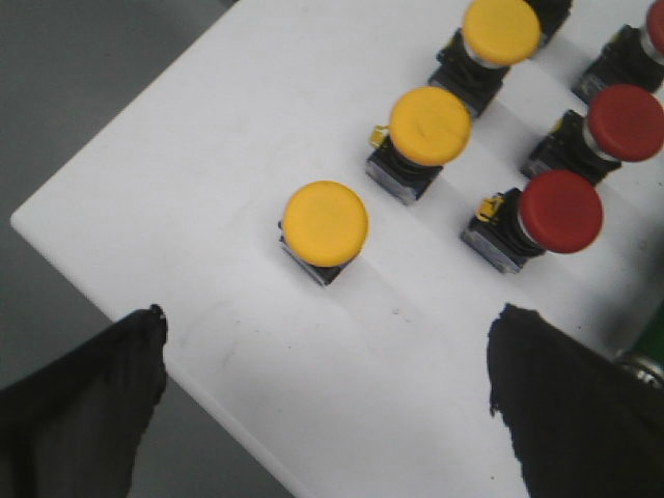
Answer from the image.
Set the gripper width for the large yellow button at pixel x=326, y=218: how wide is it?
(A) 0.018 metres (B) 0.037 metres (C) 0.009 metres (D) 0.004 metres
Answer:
B
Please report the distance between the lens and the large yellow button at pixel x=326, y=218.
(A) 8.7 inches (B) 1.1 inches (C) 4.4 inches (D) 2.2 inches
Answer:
A
